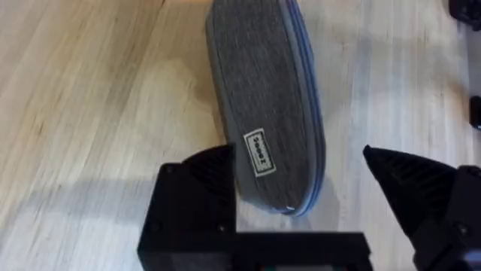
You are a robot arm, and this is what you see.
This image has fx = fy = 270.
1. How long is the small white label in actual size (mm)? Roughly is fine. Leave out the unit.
37
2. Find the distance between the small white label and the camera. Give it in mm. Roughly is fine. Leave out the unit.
222
